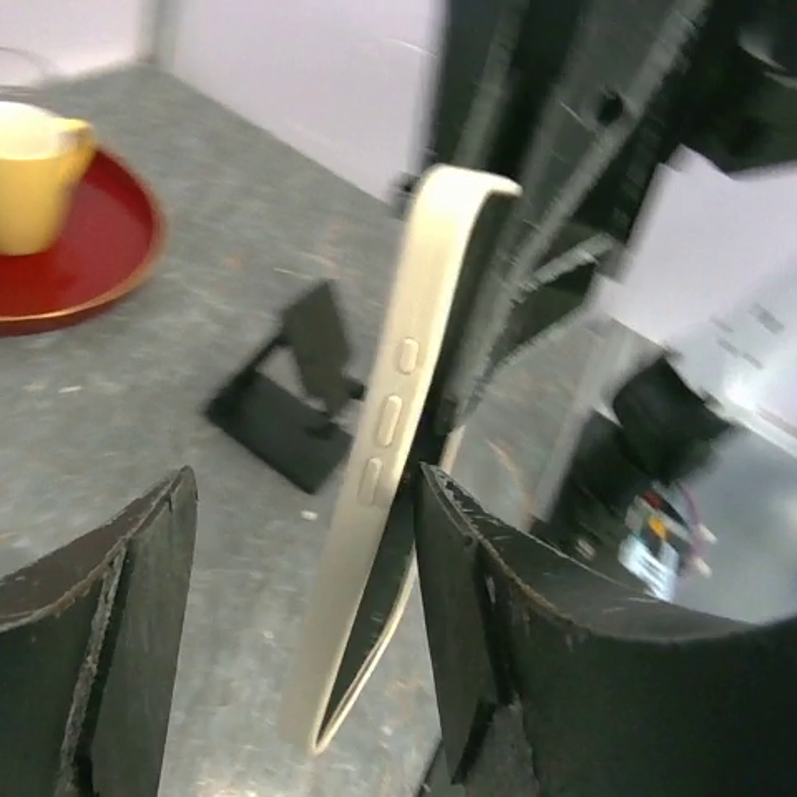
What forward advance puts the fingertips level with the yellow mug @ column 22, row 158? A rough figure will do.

About 36 cm along the axis.

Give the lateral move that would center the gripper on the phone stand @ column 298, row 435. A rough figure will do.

Probably 1 cm left.

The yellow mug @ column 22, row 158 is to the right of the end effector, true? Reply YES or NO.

NO

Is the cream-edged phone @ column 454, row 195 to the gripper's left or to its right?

Right for the cream-edged phone @ column 454, row 195.

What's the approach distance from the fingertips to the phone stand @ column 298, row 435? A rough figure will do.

About 23 cm along the axis.

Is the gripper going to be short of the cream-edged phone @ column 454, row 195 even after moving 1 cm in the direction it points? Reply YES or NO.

YES

